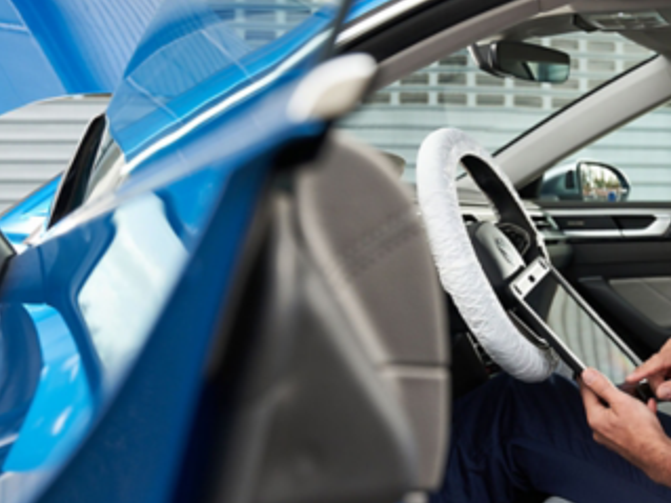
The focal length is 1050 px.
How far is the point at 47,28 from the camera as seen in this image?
199 cm

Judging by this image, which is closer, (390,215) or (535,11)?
(390,215)

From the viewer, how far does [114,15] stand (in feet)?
6.85

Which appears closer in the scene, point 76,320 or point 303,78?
point 303,78

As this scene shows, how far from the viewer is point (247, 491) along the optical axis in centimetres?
44

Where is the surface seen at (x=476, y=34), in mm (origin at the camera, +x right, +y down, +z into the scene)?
(174, -266, 1278)

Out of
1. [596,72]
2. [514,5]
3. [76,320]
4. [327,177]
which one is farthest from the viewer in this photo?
[596,72]

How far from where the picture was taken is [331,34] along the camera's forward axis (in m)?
0.50

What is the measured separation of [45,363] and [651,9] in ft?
4.60

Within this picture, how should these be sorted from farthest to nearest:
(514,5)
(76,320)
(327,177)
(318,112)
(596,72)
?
(596,72) > (514,5) > (76,320) > (327,177) > (318,112)

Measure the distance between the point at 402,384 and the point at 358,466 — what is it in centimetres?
8

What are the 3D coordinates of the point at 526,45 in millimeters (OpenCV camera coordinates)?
(408, -439, 2200)

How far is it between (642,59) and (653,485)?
1.18 metres

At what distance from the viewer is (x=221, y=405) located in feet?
1.46

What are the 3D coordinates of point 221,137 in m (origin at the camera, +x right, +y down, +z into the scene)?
(-0.06, -0.06, 0.54)

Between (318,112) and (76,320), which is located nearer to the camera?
(318,112)

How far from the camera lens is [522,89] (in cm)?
420

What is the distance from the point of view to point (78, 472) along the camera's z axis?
0.53 m

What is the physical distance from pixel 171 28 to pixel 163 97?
3.8 inches

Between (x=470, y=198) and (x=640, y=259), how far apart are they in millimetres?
629

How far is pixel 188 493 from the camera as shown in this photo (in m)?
0.45

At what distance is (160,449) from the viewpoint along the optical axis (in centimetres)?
47

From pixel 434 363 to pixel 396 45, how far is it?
74cm
